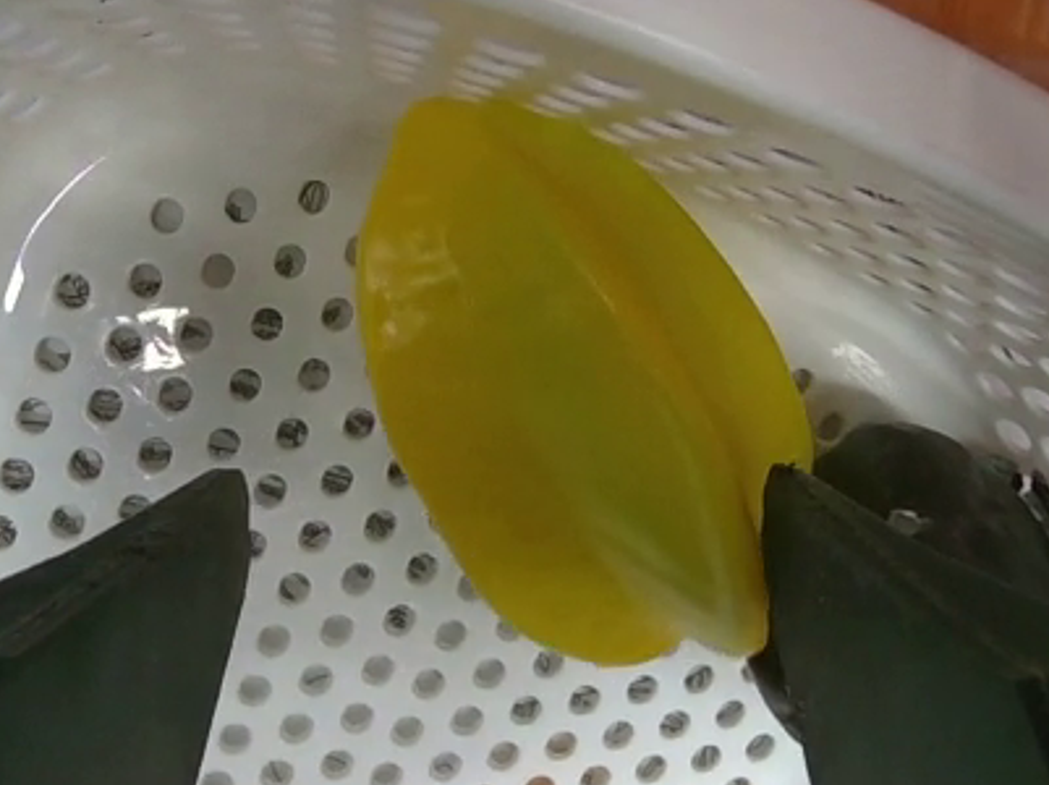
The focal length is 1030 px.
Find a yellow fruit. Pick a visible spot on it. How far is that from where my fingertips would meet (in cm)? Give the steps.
Where the fingertips would meet: pixel (504, 492), depth ~ 14.9 cm
Yellow fruit: pixel (592, 406), depth ~ 13.3 cm
Forward = object depth - fingertip depth = 13.3 - 14.9 = -1.6 cm
Right of the fingertips ~ 1.2 cm
Down from the fingertips ~ -1.3 cm
Distance = sqrt(forward**2 + right**2 + down**2) = sqrt((-1.6)**2 + 1.2**2 + (-1.3)**2) = 2.4 cm
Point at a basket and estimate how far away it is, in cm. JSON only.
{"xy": [45, 100], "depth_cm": 14.8}
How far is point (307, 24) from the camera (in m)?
0.12
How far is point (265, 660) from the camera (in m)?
0.20
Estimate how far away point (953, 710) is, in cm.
8.3
